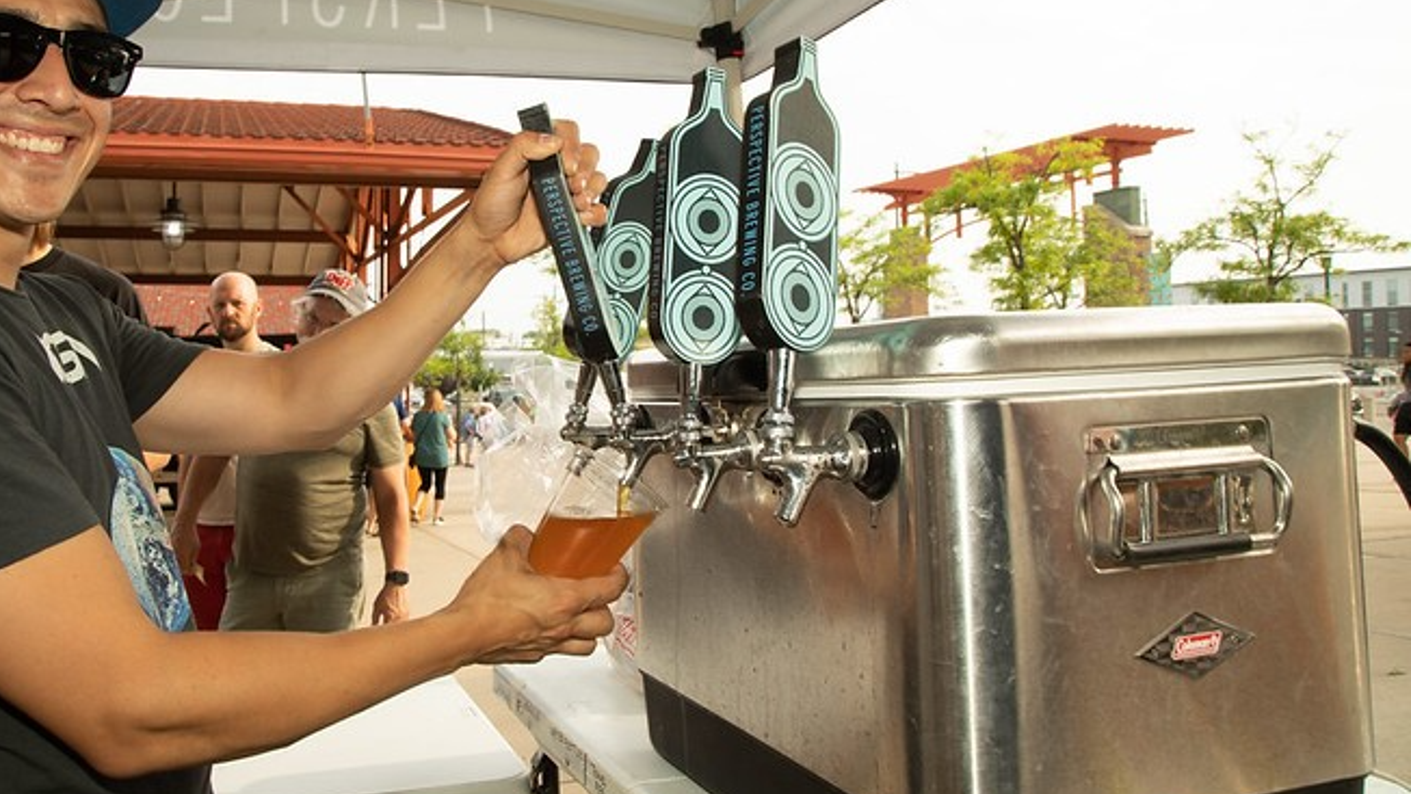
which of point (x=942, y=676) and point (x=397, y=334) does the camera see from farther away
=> point (x=397, y=334)
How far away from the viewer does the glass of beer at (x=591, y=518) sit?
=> 0.860 m
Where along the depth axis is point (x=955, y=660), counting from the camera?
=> 0.752 m
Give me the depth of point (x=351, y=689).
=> 0.796 m
